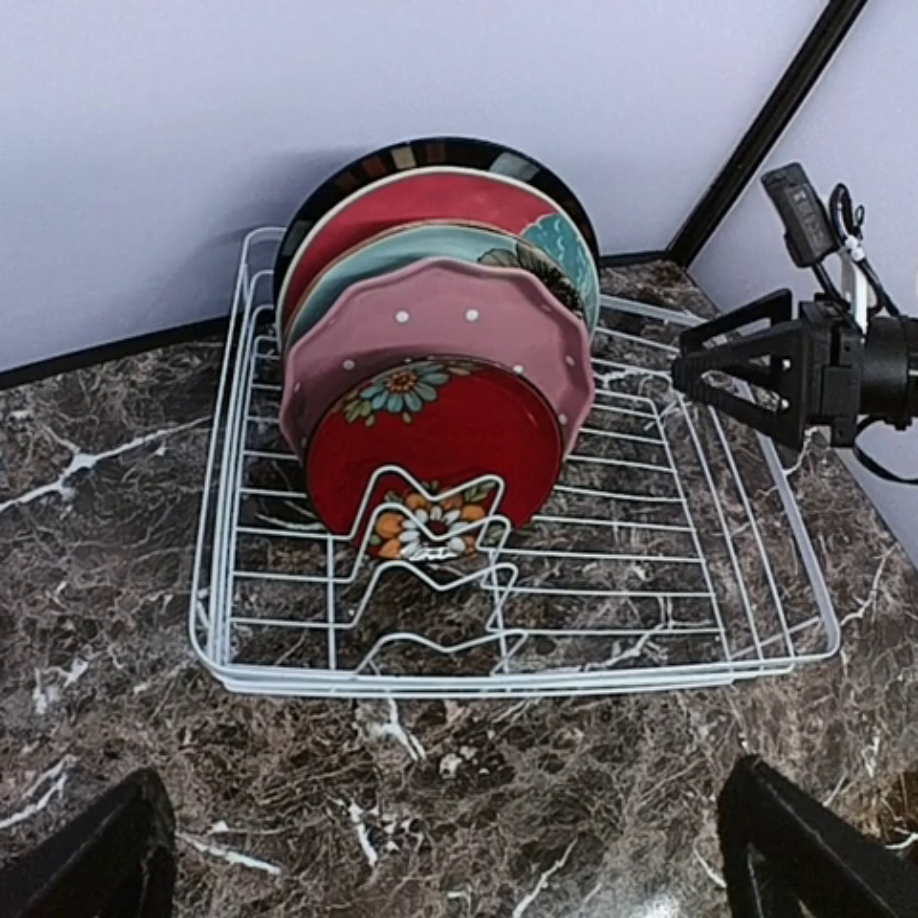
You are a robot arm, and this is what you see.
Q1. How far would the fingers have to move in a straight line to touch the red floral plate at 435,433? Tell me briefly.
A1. Around 302 mm to the red floral plate at 435,433.

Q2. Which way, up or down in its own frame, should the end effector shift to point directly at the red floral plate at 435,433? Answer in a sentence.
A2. In gripper coordinates, the vertical direction toward the red floral plate at 435,433 is down.

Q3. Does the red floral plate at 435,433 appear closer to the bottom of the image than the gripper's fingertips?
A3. No.

